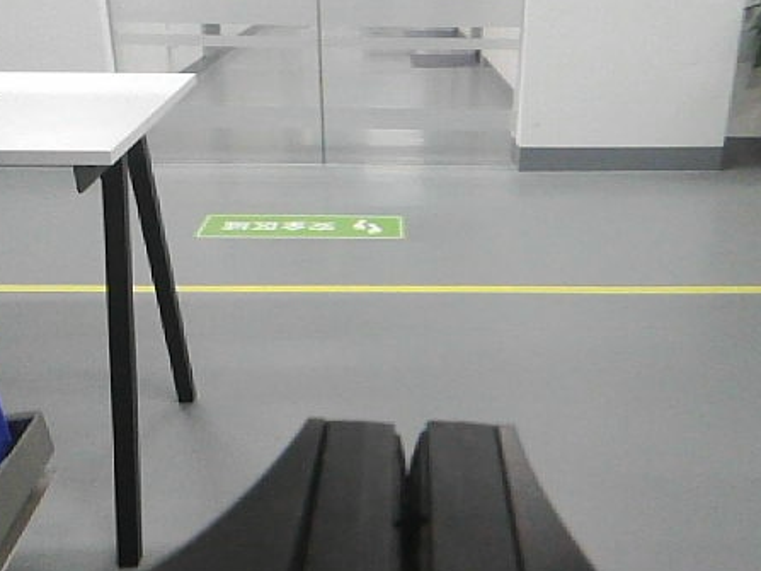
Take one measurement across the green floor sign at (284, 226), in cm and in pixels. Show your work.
Real size ≈ 73.0 cm
Edge pixels: (201, 226), (402, 226)
Size in the image = 402 - 201 = 201 px
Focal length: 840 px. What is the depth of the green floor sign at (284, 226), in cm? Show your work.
Depth = focal length * real size / size in the image = 840 * 73.0 / 201 = 305.1 cm
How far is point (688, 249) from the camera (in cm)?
294.8
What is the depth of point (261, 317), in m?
2.354
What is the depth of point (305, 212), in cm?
324.2
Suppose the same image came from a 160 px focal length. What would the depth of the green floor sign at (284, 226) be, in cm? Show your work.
Depth = focal length * real size / size in the image = 160 * 73.0 / 201 = 58.1 cm
